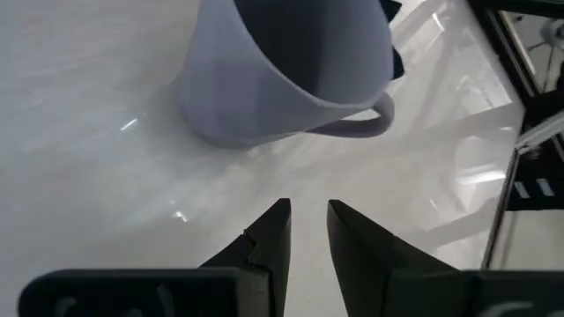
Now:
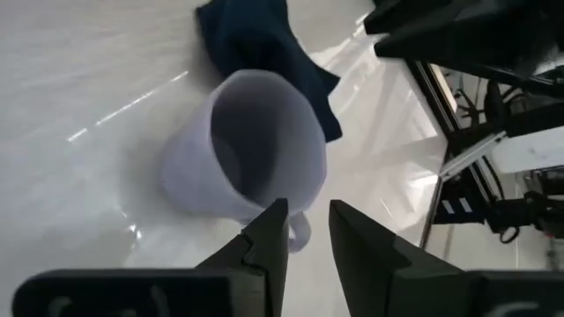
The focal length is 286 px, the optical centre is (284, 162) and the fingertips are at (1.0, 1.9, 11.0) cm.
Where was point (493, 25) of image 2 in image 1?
out of view
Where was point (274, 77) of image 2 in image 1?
out of view
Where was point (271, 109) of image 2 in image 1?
[318, 6]
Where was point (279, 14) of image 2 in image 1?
out of view
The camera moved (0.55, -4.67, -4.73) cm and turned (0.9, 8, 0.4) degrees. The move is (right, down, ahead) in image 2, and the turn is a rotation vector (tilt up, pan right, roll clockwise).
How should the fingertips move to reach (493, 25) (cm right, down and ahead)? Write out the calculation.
Match in image 1: out of view, so can't triangulate
Estimated depth ≈ 13.6 cm
Right of the camera = (x - centre x) · depth / focal length = (493 - 284) · 13.6 / 286 = 9.9 cm
Down from the camera = (y - centre y) · depth / focal length = (25 - 162) · 13.6 / 286 = -6.5 cm
Offset = (right, down, depth) - fingertips = (9.9, -6.5, 13.6) - (1.0, 1.9, 11.0) = (8.9, -8.4, 2.6) cm
If I closed now, would that point be between the fingertips? no
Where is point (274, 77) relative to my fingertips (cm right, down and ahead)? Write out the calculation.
Match in image 1: out of view, so can't triangulate
Estimated depth ≈ 18.2 cm
Right of the camera = (x - centre x) · depth / focal length = (274 - 284) · 18.2 / 286 = -0.6 cm
Down from the camera = (y - centre y) · depth / focal length = (77 - 162) · 18.2 / 286 = -5.4 cm
Offset = (right, down, depth) - fingertips = (-0.6, -5.4, 18.2) - (1.0, 1.9, 11.0) = (-1.6, -7.3, 7.2) cm
If I closed now, would that point be between the fingertips? no
